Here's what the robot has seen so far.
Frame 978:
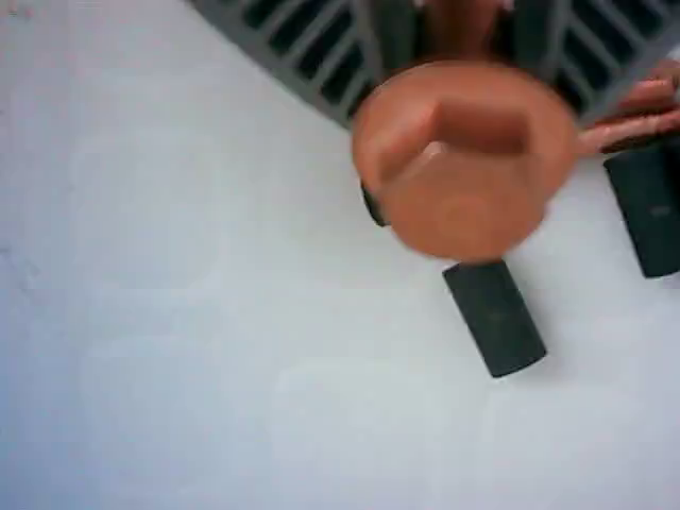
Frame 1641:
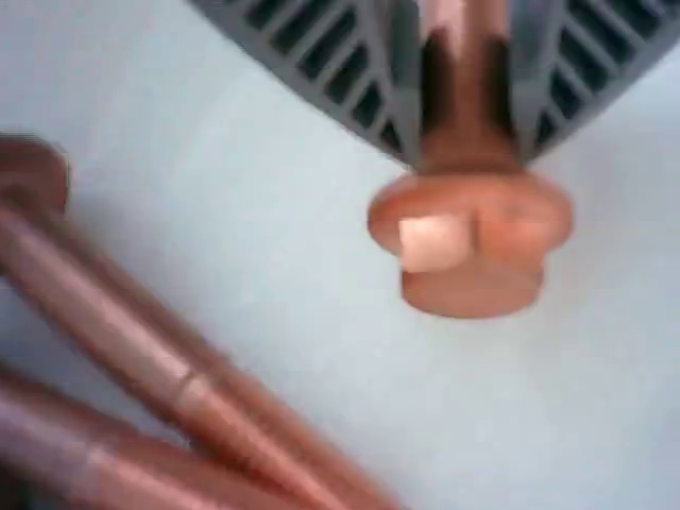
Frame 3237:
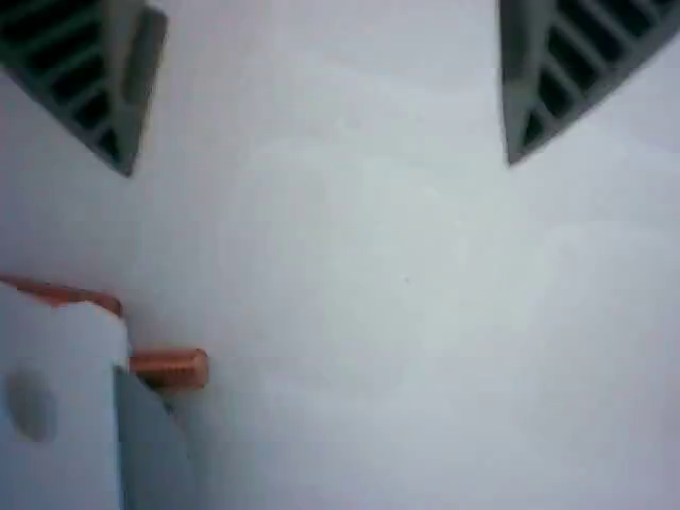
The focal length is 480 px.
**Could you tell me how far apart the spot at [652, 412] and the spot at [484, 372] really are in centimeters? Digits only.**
8

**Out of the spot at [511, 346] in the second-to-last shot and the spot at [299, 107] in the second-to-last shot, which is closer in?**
spot at [299, 107] in the second-to-last shot

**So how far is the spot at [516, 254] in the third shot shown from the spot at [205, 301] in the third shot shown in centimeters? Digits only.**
14

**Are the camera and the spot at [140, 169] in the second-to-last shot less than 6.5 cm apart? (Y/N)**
N.

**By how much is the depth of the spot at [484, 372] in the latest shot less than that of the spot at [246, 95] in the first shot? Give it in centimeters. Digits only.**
10

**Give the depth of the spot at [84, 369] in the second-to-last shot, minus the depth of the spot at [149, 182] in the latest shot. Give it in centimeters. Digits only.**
-8

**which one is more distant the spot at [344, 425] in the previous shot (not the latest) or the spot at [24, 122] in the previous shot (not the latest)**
spot at [344, 425] in the previous shot (not the latest)

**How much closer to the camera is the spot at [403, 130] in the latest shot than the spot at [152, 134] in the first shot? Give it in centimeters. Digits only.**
8

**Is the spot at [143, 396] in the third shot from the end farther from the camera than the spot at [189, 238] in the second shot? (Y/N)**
Y.

